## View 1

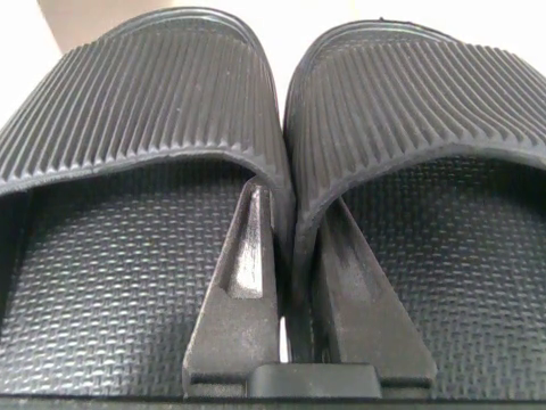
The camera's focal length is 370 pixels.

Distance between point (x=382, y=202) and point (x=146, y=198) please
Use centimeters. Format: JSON {"answer_cm": 9}
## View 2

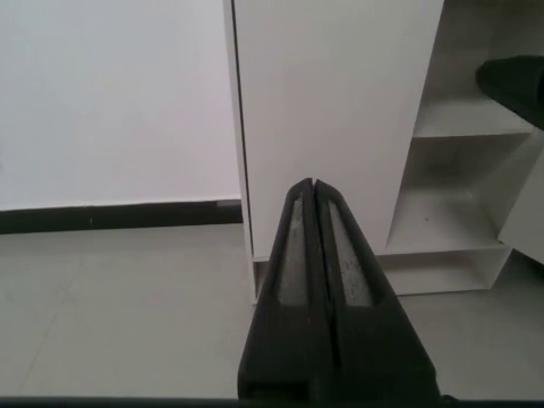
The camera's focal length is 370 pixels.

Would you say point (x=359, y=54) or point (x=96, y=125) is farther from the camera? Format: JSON {"answer": "point (x=96, y=125)"}
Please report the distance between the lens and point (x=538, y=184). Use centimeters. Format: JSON {"answer_cm": 60}
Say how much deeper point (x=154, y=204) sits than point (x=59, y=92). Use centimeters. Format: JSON {"answer_cm": 15}
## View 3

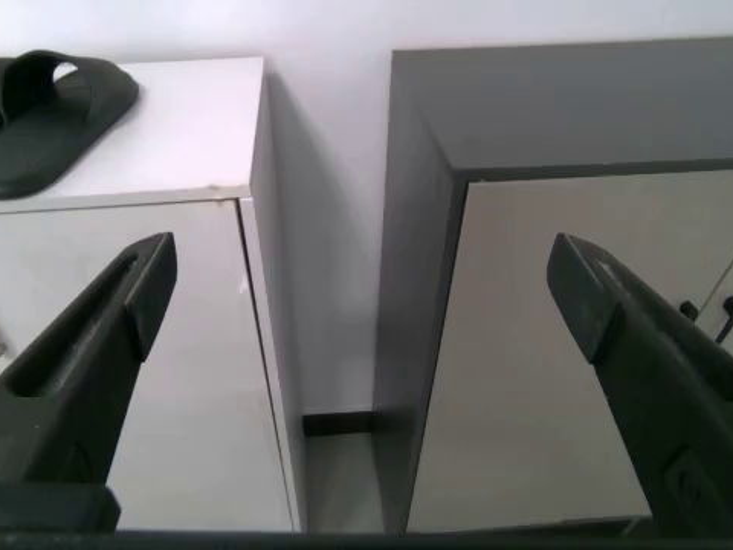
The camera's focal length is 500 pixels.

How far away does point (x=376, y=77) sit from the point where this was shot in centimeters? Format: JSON {"answer_cm": 65}
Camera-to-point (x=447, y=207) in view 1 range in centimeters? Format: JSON {"answer_cm": 14}
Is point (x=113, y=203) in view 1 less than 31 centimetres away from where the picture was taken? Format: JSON {"answer": true}
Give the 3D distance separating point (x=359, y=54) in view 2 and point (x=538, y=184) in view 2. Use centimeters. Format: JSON {"answer_cm": 40}
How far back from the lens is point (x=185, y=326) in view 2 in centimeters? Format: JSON {"answer_cm": 72}
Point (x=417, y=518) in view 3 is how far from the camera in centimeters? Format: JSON {"answer_cm": 77}
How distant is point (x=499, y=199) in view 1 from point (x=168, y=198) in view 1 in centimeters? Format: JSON {"answer_cm": 12}
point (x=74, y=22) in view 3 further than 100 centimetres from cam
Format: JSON {"answer": false}
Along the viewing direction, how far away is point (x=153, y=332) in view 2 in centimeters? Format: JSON {"answer_cm": 71}
